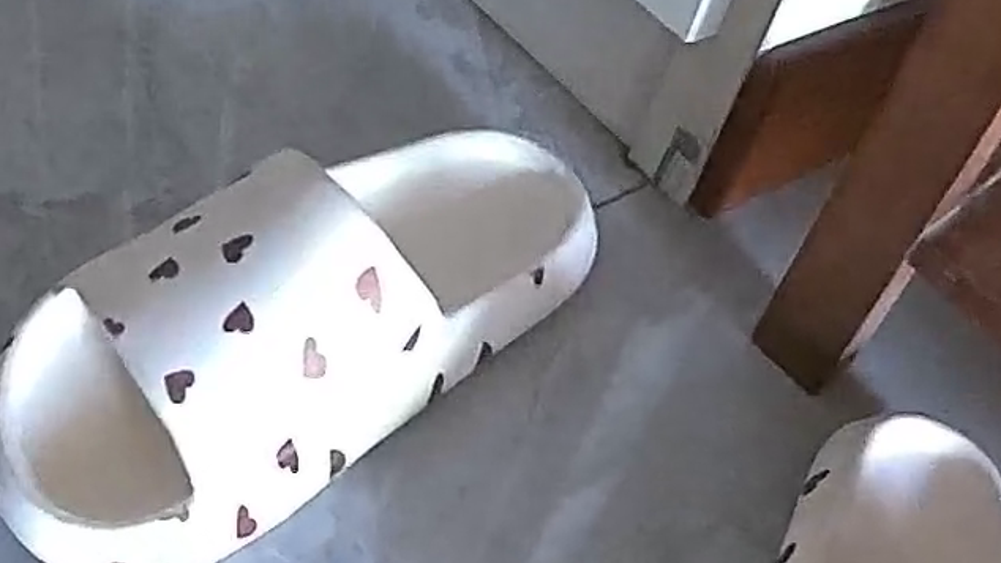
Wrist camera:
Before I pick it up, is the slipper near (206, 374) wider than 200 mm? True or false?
false
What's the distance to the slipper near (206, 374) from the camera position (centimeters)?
32.7
